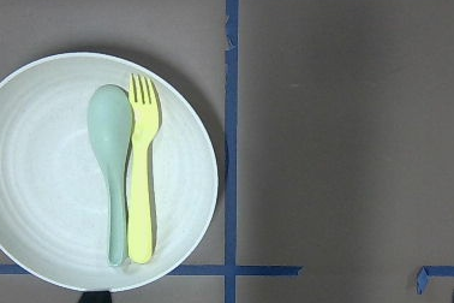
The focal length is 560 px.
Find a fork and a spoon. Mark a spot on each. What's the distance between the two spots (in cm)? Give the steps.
Fork: at (142, 183), depth ≈ 46.2 cm
Spoon: at (111, 158), depth ≈ 45.1 cm
Difference across the image ≈ 3.1 cm
Depth difference = 46.2 - 45.1 = 1.1 cm
Distance = √(difference across the image² + depth difference²) = √(3.1² + 1.1²) = 3.3 cm
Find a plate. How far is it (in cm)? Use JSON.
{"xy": [40, 183], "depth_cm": 47.5}
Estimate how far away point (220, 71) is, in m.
0.447
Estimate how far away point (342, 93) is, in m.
0.450
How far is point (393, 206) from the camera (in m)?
0.478
